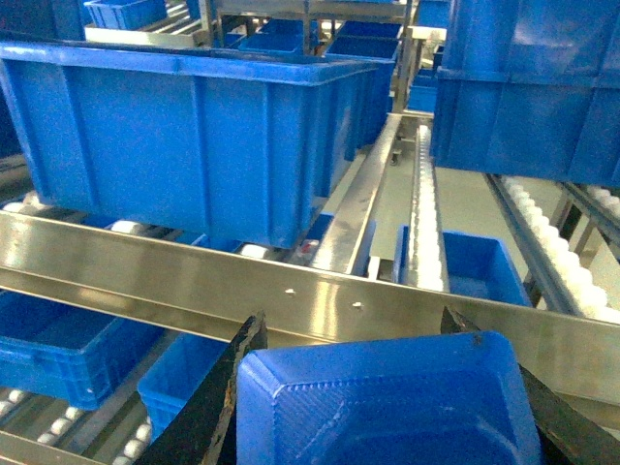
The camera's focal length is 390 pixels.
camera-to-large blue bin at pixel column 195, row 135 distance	357 mm
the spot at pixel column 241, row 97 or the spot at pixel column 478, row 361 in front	The spot at pixel column 478, row 361
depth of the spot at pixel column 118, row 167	397 mm
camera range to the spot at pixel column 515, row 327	297 mm
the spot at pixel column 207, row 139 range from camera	356 mm
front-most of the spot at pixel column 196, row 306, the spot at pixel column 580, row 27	The spot at pixel column 196, row 306
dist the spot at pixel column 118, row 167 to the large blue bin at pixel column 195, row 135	102 mm
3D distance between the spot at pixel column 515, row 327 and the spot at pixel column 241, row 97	287 mm
